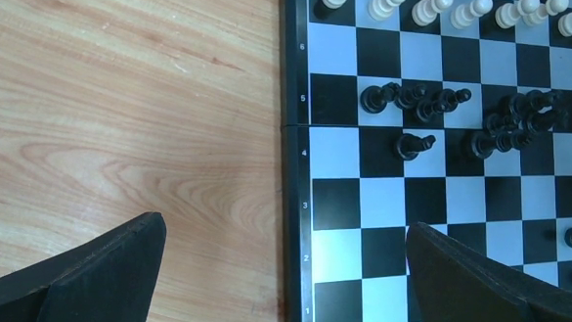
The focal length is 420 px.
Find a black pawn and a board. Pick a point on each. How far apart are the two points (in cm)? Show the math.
Black pawn: at (411, 144), depth ≈ 26.9 cm
Board: at (506, 201), depth ≈ 29.5 cm
Offset across the image ≈ 8.5 cm
Depth offset = 29.5 − 26.9 = 2.6 cm
Straight-line distance = √(offset across the image² + depth offset²) = √(8.5² + 2.6²) = 8.9 cm
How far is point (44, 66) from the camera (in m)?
0.233
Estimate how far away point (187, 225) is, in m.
0.251
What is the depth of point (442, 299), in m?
0.114
